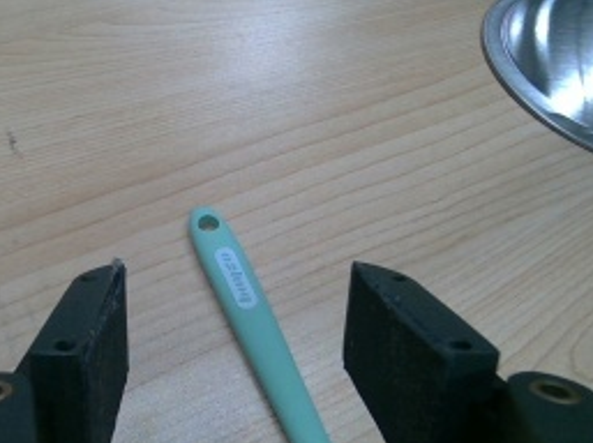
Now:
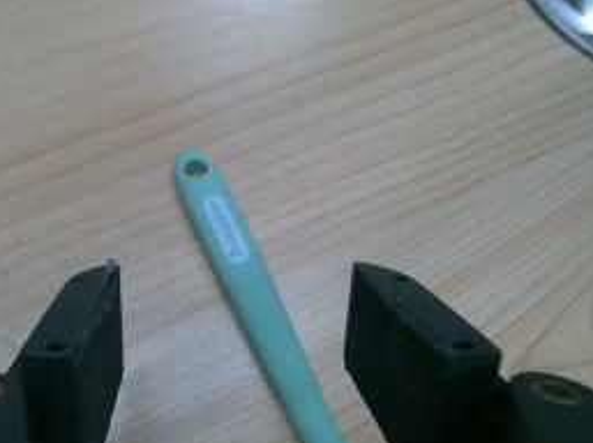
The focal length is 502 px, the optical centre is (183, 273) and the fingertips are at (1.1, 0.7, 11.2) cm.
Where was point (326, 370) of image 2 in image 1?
[329, 408]
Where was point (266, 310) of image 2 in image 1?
[273, 350]
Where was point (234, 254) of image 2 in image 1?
[243, 301]
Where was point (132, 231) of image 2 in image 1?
[150, 278]
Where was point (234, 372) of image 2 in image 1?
[243, 409]
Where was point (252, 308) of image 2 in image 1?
[260, 348]
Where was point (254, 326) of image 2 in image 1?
[262, 365]
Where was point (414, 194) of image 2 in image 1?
[404, 250]
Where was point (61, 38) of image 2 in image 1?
[87, 105]
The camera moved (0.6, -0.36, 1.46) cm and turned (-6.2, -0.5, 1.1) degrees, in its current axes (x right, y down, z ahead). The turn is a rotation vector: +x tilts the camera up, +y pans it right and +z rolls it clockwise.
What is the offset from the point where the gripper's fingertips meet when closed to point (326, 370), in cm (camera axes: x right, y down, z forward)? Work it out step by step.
Same point in image 1: (329, 408)
Lens distortion: small
Corrected for the turn = (329, 408) rotated by (6.2, 0.5, -1.1) degrees = (332, 349)
Disparity in y = 349 - 370 = -21 px
Pixels from centre = 349 - 273 = 76 px
Depth = (focal length * move down - pixels from centre * move ahead) / disparity = (502 * (-0.36) - 76 * 1.46) / (-21) = (-180.72 - 110.96) / (-21) = -291.68 / (-21) = 13.9 cm
Right of the camera = (x - centre x) * depth / focal length = (326 - 183) * 13.9 / 502 = 4.0 cm
Down from the camera = (y - centre y) * depth / focal length = (370 - 273) * 13.9 / 502 = 2.7 cm
Offset = (right, down, depth) - fingertips = (4.0, 2.7, 13.9) - (1.1, 0.7, 11.2) = (2.9, 2.0, 2.7) cm
If I closed now, would that point be between the fingertips? no
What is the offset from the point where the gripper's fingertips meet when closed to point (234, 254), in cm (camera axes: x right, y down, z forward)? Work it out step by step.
Same point in image 1: (243, 301)
Lens distortion: small, but the shift is too small to rely on once the turn is undone
Depth ~ 14.7 cm
Right of the camera = (x - centre x) * depth / focal length = (234 - 183) * 14.7 / 502 = 1.5 cm
Down from the camera = (y - centre y) * depth / focal length = (254 - 273) * 14.7 / 502 = -0.6 cm
Offset = (right, down, depth) - fingertips = (1.5, -0.6, 14.7) - (1.1, 0.7, 11.2) = (0.4, -1.3, 3.5) cm
If I closed now, would that point be between the fingertips? no
